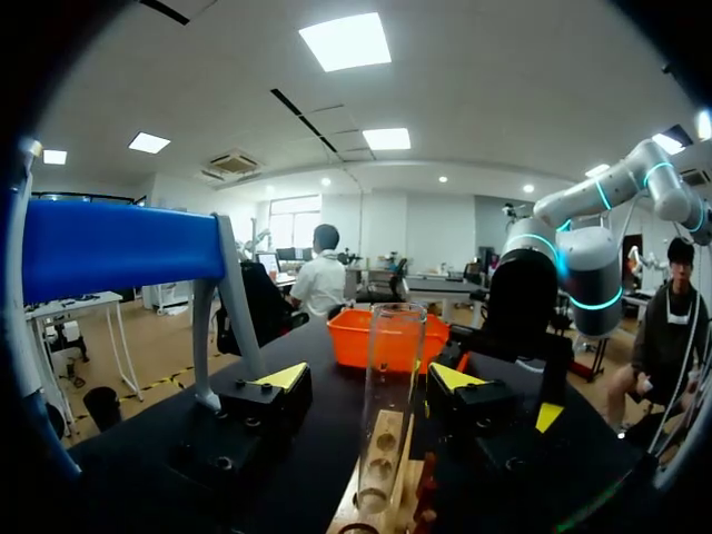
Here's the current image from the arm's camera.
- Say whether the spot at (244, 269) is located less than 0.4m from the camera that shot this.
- no
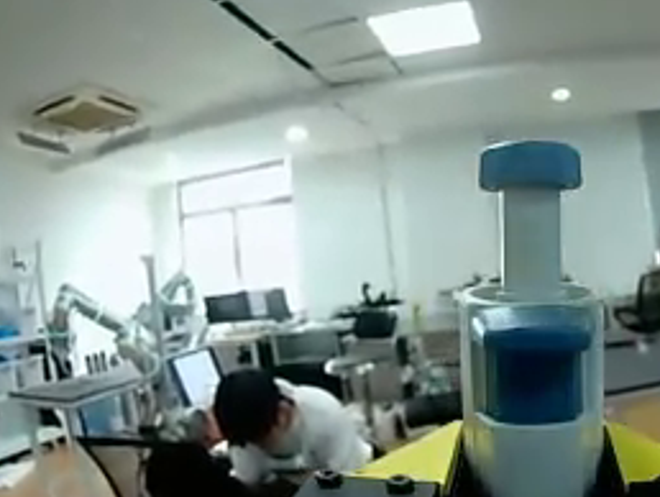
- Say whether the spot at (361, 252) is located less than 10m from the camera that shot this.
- yes
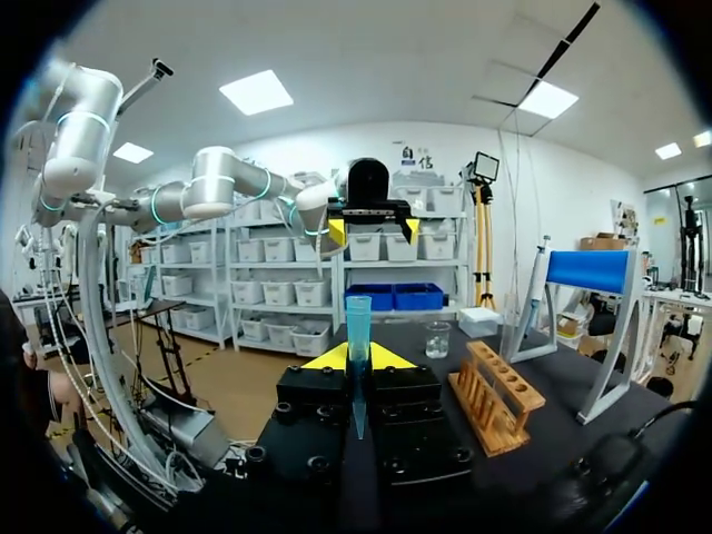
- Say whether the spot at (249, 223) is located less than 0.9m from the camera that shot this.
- no
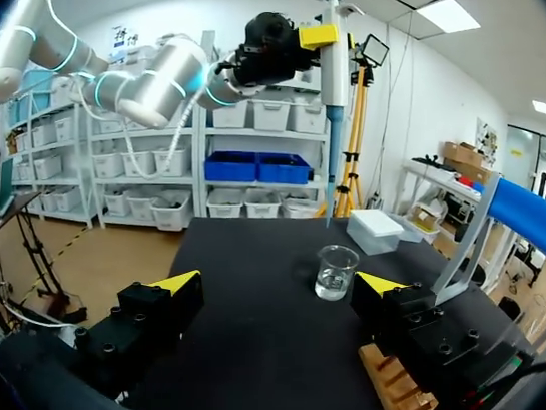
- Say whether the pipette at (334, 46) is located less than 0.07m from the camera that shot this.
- no
